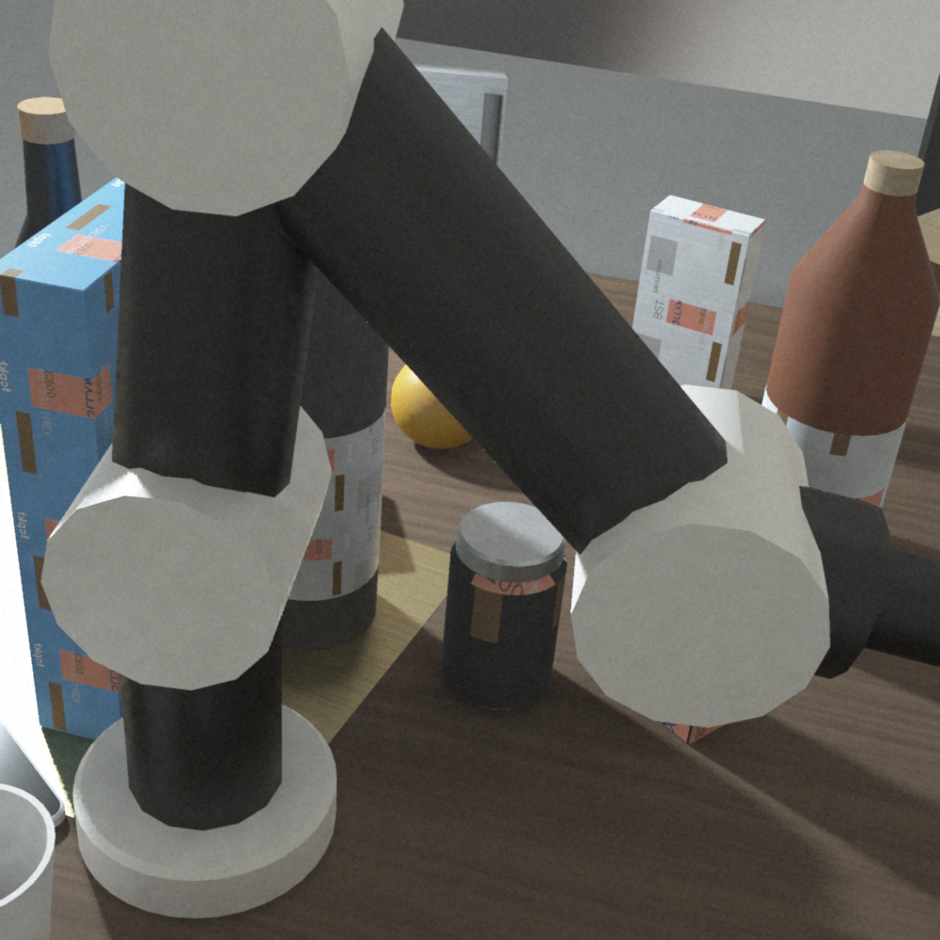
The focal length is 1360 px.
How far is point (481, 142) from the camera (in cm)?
211.3
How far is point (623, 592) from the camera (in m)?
0.536
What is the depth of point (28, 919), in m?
0.578
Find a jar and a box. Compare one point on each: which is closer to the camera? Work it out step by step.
Jar: at (503, 605), depth ≈ 76.5 cm
Box: at (697, 289), depth ≈ 108.0 cm
Depths: 76.5 < 108.0
Closer to the camera: jar
